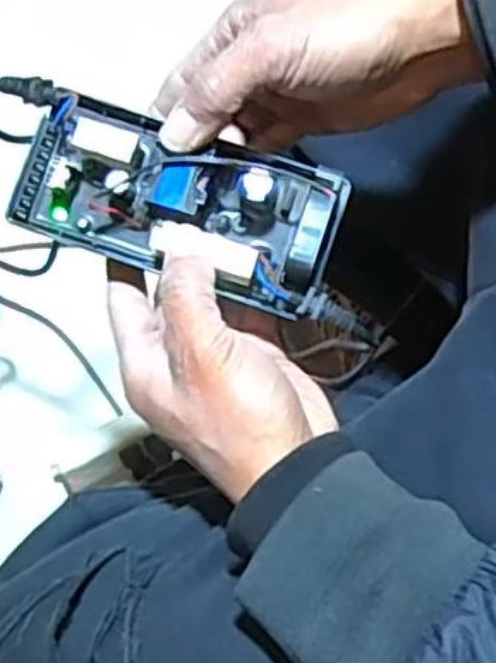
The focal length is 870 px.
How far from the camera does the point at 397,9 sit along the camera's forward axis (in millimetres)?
363

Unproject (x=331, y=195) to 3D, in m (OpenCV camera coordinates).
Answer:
(0.038, -0.062, 0.391)

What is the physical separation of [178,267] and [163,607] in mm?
156

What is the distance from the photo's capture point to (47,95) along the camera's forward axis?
41.4 cm

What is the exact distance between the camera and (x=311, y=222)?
391 mm

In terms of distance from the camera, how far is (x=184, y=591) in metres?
0.406

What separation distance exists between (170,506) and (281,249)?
0.148 meters

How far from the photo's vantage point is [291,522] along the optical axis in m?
0.354

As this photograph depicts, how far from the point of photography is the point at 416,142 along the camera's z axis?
1.719 ft

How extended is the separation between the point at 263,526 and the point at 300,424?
4.5cm

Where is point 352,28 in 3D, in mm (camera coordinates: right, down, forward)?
(45, -129, 364)

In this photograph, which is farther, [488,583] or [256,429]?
[256,429]

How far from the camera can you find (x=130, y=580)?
411 millimetres

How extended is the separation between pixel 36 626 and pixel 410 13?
321 mm

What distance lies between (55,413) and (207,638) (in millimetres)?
464

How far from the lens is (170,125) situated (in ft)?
1.269

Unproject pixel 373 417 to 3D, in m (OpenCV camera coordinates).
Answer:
(0.063, 0.042, 0.432)

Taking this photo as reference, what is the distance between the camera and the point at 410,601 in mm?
335

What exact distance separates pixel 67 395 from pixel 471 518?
20.46 inches
